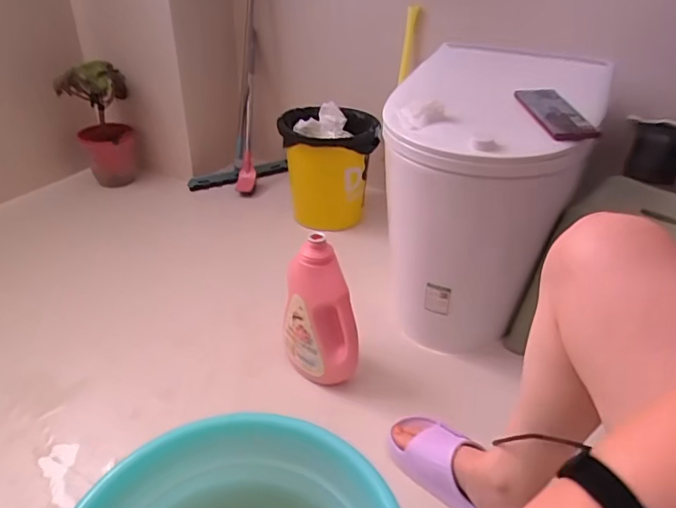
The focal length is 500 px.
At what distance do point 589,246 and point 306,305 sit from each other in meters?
0.493

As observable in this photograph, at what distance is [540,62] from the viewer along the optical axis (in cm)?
116.8

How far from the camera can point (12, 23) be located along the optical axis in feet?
5.323

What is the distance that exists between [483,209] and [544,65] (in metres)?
0.580

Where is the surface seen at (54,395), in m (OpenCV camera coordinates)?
(-0.525, 0.262, 0.919)

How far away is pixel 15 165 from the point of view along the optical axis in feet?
6.485

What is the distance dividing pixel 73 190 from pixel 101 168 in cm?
14.0

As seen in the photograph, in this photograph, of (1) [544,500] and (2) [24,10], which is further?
(2) [24,10]

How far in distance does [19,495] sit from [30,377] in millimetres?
293

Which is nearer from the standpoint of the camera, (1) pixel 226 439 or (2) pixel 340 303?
(1) pixel 226 439

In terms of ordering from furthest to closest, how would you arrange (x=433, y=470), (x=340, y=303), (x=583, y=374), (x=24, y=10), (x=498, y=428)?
(x=24, y=10), (x=498, y=428), (x=340, y=303), (x=433, y=470), (x=583, y=374)

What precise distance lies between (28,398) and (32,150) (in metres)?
1.385

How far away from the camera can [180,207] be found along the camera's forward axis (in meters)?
1.700

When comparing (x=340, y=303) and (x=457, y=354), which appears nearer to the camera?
(x=340, y=303)

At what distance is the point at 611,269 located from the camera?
0.428 metres

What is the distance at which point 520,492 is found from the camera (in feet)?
2.038

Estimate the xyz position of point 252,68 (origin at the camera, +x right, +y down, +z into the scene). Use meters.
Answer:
(-0.302, -0.656, 1.754)

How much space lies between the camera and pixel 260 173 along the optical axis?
1.777m

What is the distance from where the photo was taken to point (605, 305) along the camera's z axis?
0.422 meters

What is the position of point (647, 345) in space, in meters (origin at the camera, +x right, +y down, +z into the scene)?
(0.253, 0.075, 0.406)

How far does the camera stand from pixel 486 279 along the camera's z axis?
35.79 inches

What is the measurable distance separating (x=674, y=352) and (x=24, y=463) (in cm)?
89.6

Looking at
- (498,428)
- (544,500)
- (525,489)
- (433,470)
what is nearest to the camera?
(544,500)
